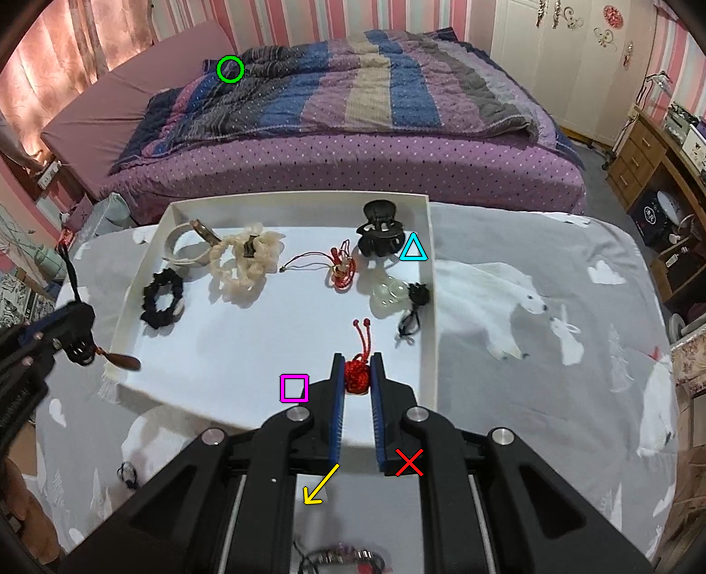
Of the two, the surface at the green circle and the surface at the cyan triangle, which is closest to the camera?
That's the surface at the cyan triangle.
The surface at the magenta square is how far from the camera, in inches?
9 inches from the camera.
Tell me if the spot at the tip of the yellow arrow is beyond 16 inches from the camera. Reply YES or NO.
NO.
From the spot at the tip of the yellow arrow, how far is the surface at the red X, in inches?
Straight line: 7 inches.
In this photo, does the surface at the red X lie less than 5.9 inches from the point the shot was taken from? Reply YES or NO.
YES.
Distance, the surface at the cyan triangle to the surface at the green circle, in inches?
Approximately 67 inches.
